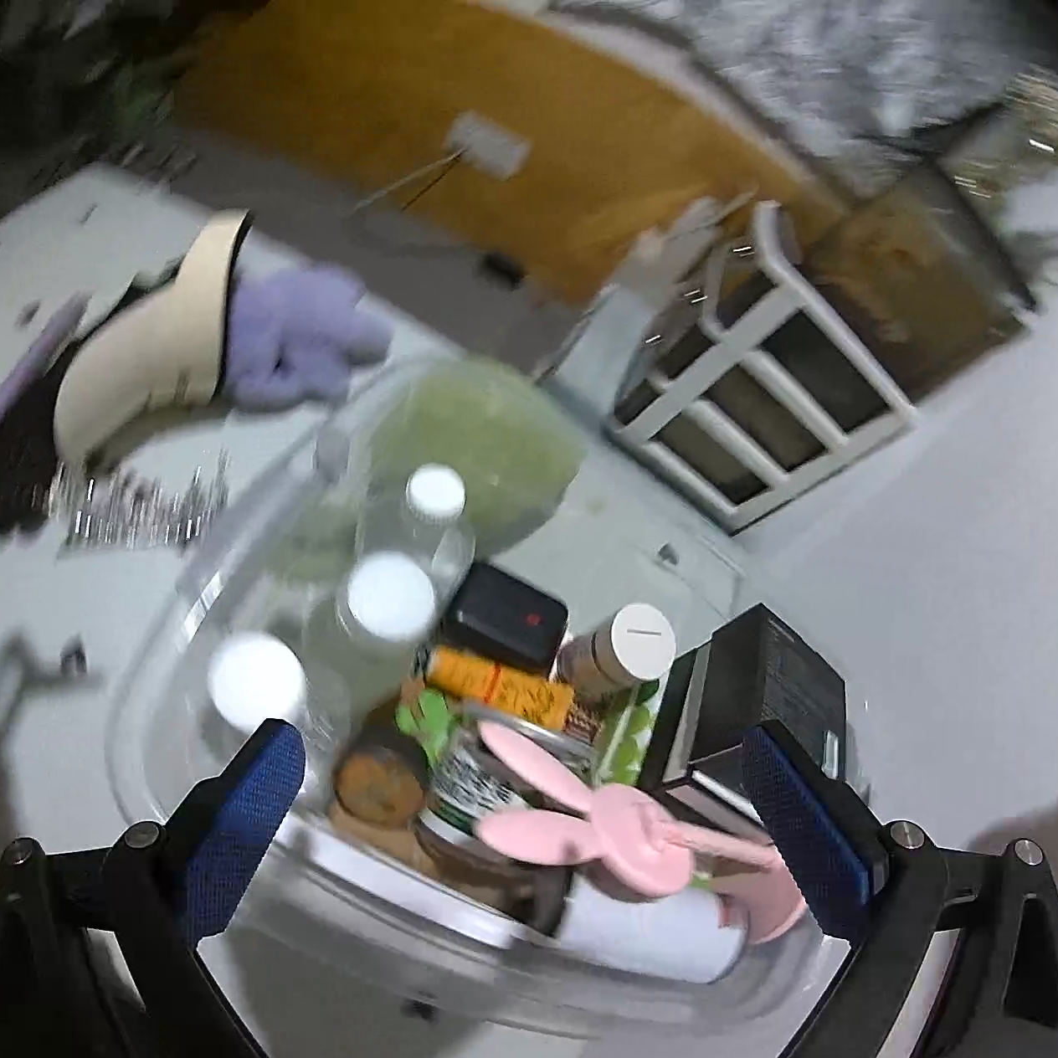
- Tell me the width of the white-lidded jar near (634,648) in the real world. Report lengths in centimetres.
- 4.4 centimetres
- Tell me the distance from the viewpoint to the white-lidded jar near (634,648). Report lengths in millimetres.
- 314 millimetres
